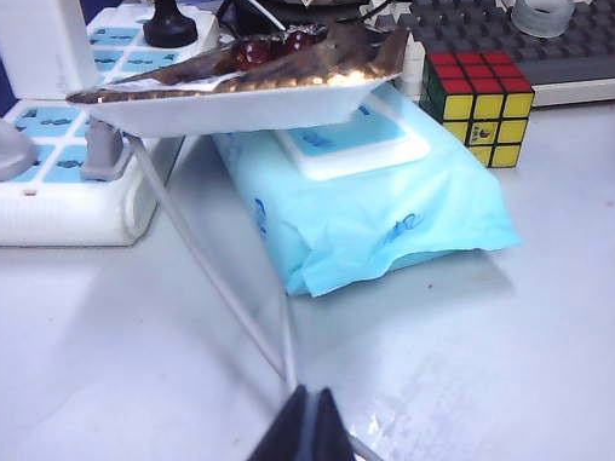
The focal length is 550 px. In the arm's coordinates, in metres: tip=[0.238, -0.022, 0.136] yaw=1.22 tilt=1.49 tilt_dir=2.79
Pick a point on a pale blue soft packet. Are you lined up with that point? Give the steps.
Pale blue soft packet: at (380, 208)
Spot straight below the gripper: below the picture
Error right in the picture ≈ 0.016 m
Error up in the picture ≈ 0.140 m
Picture right, in the arm's axes = (cos(yaw), sin(yaw)) = (cos(1.22), sin(1.22)) = (0.344, 0.939)
Picture up, in the arm's axes = (-sin(yaw), cos(yaw)) = (-0.939, 0.344)
Move = error right × picture right + error up × picture up = 0.016 × (0.344, 0.939) + 0.140 × (-0.939, 0.344) = (-0.126, 0.063) m
New position = tip + move = (0.238, -0.022) + (-0.126, 0.063) = (0.112, 0.041) m
Distance to move = √((-0.126)² + 0.063²) = 0.141 m
Lined up (within 0.02 m)? 0.141 ≥ 0.02, so no
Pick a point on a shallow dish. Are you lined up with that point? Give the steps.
Shallow dish: at (260, 86)
Spot straight below the gripper: below the picture
Error right in the picture ≈ -0.032 m
Error up in the picture ≈ 0.134 m
Picture right, in the arm's axes = (cos(yaw), sin(yaw)) = (cos(1.22), sin(1.22)) = (0.344, 0.939)
Picture up, in the arm's axes = (-sin(yaw), cos(yaw)) = (-0.939, 0.344)
Move = error right × picture right + error up × picture up = -0.032 × (0.344, 0.939) + 0.134 × (-0.939, 0.344) = (-0.137, 0.016) m
New position = tip + move = (0.238, -0.022) + (-0.137, 0.016) = (0.101, -0.006) m
Distance to move = √((-0.137)² + 0.016²) = 0.138 m
Lined up (within 0.02 m)? 0.138 ≥ 0.02, so no
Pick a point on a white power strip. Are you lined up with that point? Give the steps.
White power strip: at (41, 184)
Spot straight below the gripper: below the picture
Error right in the picture ≈ -0.157 m
Error up in the picture ≈ 0.172 m
Picture right, in the arm's axes = (cos(yaw), sin(yaw)) = (cos(1.22), sin(1.22)) = (0.344, 0.939)
Picture up, in the arm's axes = (-sin(yaw), cos(yaw)) = (-0.939, 0.344)
Move = error right × picture right + error up × picture up = -0.157 × (0.344, 0.939) + 0.172 × (-0.939, 0.344) = (-0.216, -0.088) m
New position = tip + move = (0.238, -0.022) + (-0.216, -0.088) = (0.022, -0.110) m
Distance to move = √((-0.216)² + (-0.088)²) = 0.233 m
Lined up (within 0.02 m)? 0.233 ≥ 0.02, so no
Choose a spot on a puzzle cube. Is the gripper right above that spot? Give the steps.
Puzzle cube: at (480, 105)
Spot straight below the gripper: below the picture
Error right in the picture ≈ 0.076 m
Error up in the picture ≈ 0.240 m
Picture right, in the arm's axes = (cos(yaw), sin(yaw)) = (cos(1.22), sin(1.22)) = (0.344, 0.939)
Picture up, in the arm's axes = (-sin(yaw), cos(yaw)) = (-0.939, 0.344)
Move = error right × picture right + error up × picture up = 0.076 × (0.344, 0.939) + 0.240 × (-0.939, 0.344) = (-0.199, 0.154) m
New position = tip + move = (0.238, -0.022) + (-0.199, 0.154) = (0.039, 0.132) m
Distance to move = √((-0.199)² + 0.154²) = 0.252 m
Lined up (within 0.02 m)? 0.252 ≥ 0.02, so no
